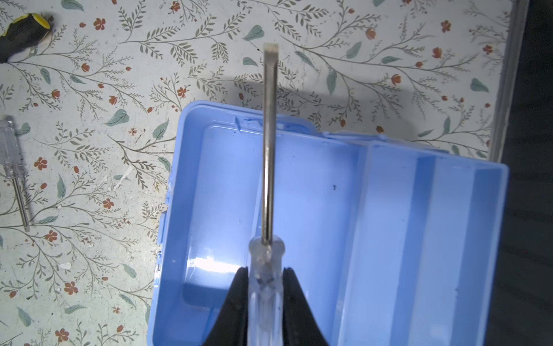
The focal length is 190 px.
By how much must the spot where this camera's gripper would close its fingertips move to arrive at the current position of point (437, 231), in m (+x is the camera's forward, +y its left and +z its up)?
(0.072, -0.148, 0.000)

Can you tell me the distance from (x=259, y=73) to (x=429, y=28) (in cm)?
26.8

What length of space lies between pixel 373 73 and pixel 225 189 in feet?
0.900

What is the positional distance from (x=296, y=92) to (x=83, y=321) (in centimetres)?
43.6

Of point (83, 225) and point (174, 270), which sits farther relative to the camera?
point (83, 225)

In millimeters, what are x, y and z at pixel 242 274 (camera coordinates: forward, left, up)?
(76, 10, -39)

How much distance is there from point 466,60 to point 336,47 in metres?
0.204

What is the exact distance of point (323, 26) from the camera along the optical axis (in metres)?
0.287

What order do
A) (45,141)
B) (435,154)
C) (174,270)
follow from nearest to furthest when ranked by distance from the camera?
(435,154)
(174,270)
(45,141)

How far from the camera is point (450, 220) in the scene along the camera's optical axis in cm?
16.8

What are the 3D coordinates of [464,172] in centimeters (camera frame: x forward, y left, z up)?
(16.9, -17.3, -0.3)

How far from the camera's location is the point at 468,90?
0.975ft

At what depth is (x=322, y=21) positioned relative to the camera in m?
0.287

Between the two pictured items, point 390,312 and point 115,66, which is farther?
point 115,66

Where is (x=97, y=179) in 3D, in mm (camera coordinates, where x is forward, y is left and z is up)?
(275, 239, -14)

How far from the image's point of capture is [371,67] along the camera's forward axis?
0.953 feet

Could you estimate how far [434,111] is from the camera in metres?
0.295

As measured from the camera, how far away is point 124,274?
27.8cm

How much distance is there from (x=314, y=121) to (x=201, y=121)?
6.33 inches

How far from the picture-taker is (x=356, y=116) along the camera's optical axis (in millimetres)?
291

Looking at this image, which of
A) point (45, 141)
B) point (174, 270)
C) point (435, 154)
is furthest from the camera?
point (45, 141)

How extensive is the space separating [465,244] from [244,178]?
24.1cm

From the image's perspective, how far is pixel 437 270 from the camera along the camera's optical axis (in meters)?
0.166

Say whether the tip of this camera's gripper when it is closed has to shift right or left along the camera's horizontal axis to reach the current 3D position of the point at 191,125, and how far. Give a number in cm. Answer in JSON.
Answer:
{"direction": "left", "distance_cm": 8.8}

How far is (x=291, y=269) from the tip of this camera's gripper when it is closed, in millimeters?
22

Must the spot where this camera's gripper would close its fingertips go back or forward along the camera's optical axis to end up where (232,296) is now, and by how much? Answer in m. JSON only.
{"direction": "back", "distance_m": 0.028}
